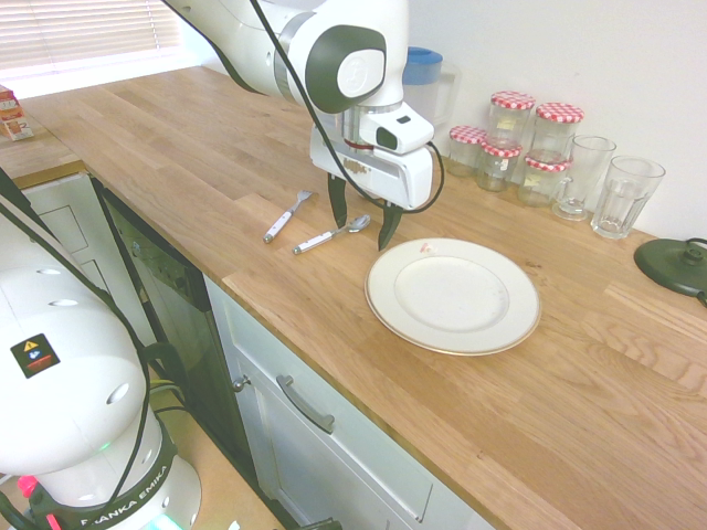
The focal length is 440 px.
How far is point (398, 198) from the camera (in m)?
0.572
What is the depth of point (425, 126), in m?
0.535
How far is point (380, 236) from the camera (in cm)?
64.1
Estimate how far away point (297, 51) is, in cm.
42.0
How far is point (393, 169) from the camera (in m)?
0.558
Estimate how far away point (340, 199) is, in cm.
66.7
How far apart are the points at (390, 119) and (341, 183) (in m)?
0.151
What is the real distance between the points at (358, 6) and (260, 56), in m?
0.111
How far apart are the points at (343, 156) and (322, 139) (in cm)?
4.5
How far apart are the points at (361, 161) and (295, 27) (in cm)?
19.9
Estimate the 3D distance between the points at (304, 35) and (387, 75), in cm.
10.1
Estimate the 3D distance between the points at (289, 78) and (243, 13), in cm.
9.0
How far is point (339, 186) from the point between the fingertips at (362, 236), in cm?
8.9
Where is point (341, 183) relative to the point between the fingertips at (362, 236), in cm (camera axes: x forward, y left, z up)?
-3.4, 3.2, 7.7
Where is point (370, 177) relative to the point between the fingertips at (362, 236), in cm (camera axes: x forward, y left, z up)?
-9.7, -0.8, 7.4
